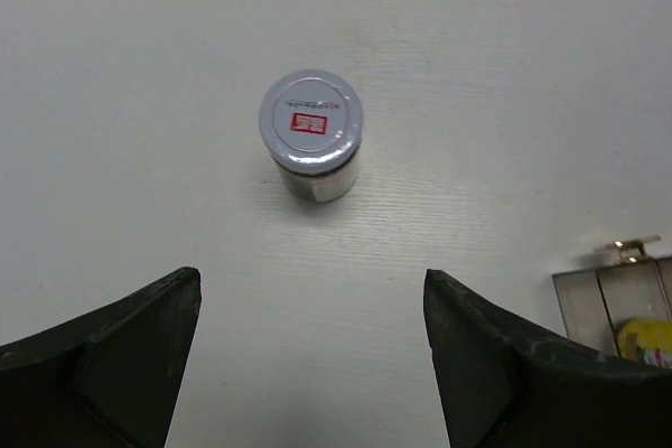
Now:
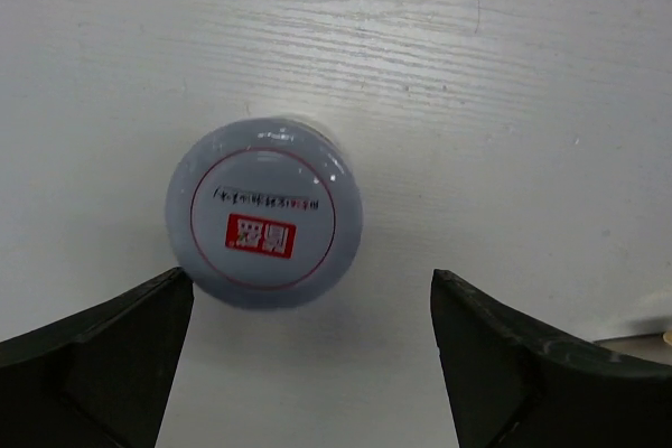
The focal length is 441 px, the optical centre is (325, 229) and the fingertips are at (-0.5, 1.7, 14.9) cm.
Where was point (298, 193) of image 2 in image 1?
[329, 100]
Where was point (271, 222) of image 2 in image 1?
[314, 116]
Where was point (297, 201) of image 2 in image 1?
[328, 105]
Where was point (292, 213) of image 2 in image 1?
[325, 110]
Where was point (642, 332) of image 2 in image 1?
[584, 265]
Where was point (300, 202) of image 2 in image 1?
[329, 105]
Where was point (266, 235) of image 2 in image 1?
[312, 122]
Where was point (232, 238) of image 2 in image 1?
[294, 124]
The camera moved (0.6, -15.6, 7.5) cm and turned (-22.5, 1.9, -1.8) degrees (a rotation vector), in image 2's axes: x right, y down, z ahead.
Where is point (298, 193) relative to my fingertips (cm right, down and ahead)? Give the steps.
Same point in image 1: (329, 100)
Lens distortion: small
Without the rotation = (329, 100) rotated by (22.5, -1.9, 1.8) degrees = (322, -126)
Shift in y = -126 - 193 = -319 px
Pixels from centre = -126 - 229 = -355 px
Depth = (focal length * move down - pixels from centre * move ahead) / shift = (441 * (-15.6) - (-355) * 7.5) / (-319) = (-6879.6 - (-2662.5)) / (-319) = -4217.1 / (-319) = 13.2 cm
Right of the camera = (x - centre x) * depth / focal length = (298 - 325) * 13.2 / 441 = -0.8 cm
Down from the camera = (y - centre y) * depth / focal length = (193 - 229) * 13.2 / 441 = -1.1 cm
Offset = (right, down, depth) - fingertips = (-0.8, -1.1, 13.2) - (-0.5, 1.7, 14.9) = (-0.3, -2.8, -1.7) cm
Between the fingers? no
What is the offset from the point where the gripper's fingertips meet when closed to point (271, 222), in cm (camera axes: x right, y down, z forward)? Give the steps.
Same point in image 1: (314, 116)
Lens distortion: small
Without the rotation = (314, 116) rotated by (22.5, -1.9, 1.8) degrees = (303, -103)
Shift in y = -103 - 222 = -325 px
Pixels from centre = -103 - 229 = -332 px
Depth = (focal length * move down - pixels from centre * move ahead) / shift = (441 * (-15.6) - (-332) * 7.5) / (-325) = (-6879.6 - (-2490)) / (-325) = -4389.6 / (-325) = 13.5 cm
Right of the camera = (x - centre x) * depth / focal length = (271 - 325) * 13.5 / 441 = -1.7 cm
Down from the camera = (y - centre y) * depth / focal length = (222 - 229) * 13.5 / 441 = -0.2 cm
Offset = (right, down, depth) - fingertips = (-1.7, -0.2, 13.5) - (-0.5, 1.7, 14.9) = (-1.2, -1.9, -1.4) cm
Between the fingers? no
